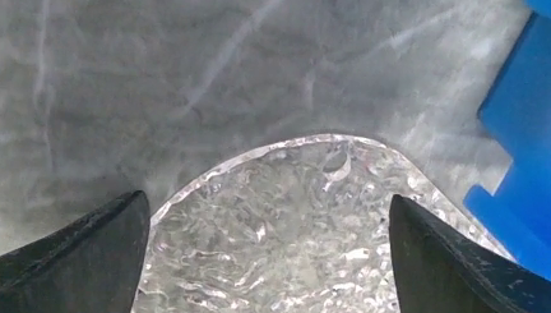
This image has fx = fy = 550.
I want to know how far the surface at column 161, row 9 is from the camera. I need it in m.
The camera is 0.124 meters from the surface at column 161, row 9.

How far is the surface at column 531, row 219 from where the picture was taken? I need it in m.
Depth: 0.149 meters.

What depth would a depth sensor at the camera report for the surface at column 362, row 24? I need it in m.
Its depth is about 0.145 meters.

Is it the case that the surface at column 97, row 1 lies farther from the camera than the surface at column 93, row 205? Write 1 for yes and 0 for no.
0

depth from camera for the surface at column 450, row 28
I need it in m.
0.157 meters, roughly.

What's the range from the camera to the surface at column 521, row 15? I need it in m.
I'd estimate 0.163 meters.

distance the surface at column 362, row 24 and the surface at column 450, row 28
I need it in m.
roughly 0.030 meters

